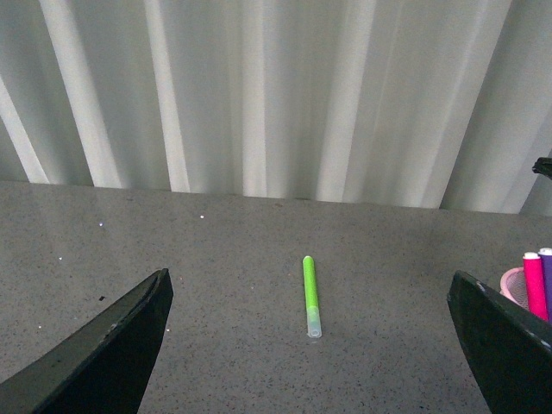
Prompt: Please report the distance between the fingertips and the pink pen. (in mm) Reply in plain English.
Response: About 304 mm straight-line.

